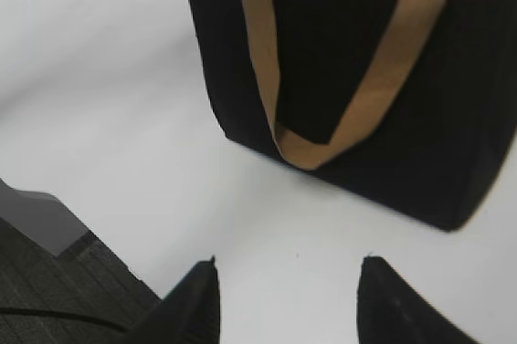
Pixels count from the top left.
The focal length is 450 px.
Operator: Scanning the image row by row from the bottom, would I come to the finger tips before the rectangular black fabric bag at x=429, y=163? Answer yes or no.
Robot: Yes.
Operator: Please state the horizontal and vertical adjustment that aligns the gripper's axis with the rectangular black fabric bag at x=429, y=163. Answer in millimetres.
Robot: Go 105mm to the right and 36mm down.
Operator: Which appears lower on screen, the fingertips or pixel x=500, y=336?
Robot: In the frame, pixel x=500, y=336 appears lower than the fingertips.
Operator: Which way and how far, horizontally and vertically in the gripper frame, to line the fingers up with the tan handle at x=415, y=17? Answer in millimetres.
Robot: Go 76mm to the right and 63mm up.
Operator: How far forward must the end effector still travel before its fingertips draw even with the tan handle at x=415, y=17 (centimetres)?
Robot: 18.0cm or so.
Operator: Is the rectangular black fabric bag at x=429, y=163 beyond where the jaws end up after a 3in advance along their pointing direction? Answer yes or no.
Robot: yes
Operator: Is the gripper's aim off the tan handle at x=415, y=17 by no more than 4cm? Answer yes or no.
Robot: no
